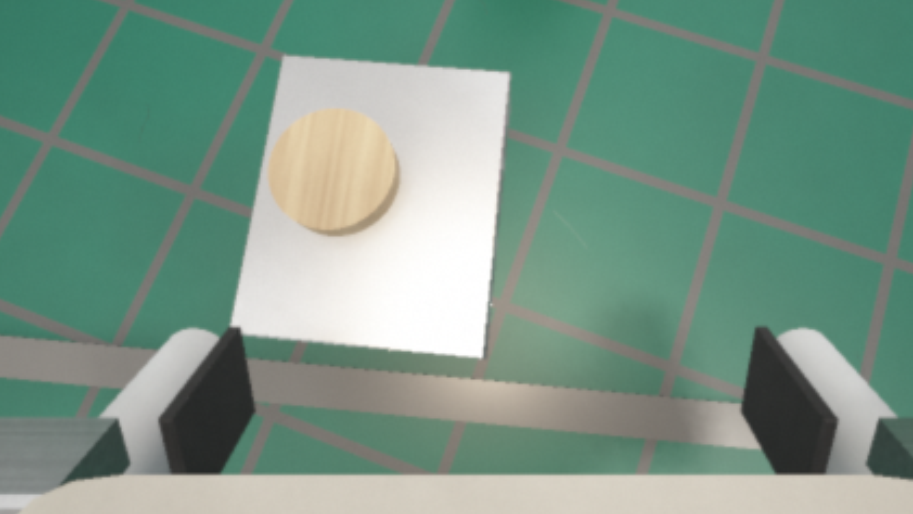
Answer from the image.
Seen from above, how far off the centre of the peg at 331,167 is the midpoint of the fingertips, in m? 0.062 meters
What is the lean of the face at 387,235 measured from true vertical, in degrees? 90°
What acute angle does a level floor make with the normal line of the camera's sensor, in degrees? 79°
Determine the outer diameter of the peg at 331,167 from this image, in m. 0.031 meters
